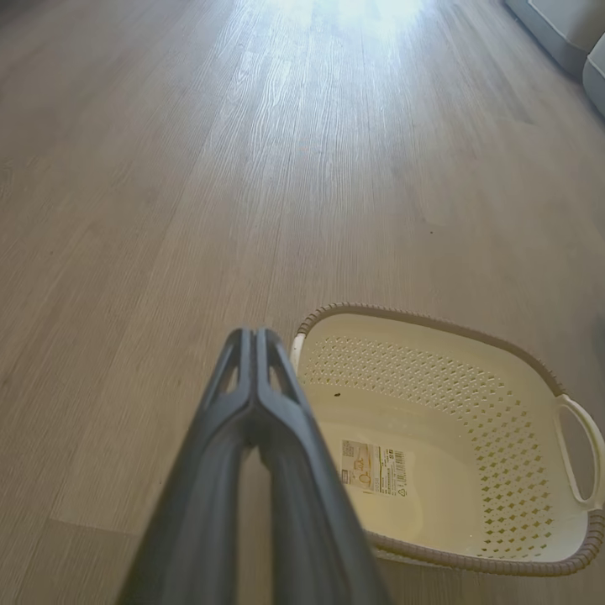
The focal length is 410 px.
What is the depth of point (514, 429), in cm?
46.6
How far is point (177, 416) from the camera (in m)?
0.50
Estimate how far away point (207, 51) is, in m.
1.16
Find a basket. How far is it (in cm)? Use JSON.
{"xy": [454, 396], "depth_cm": 51.9}
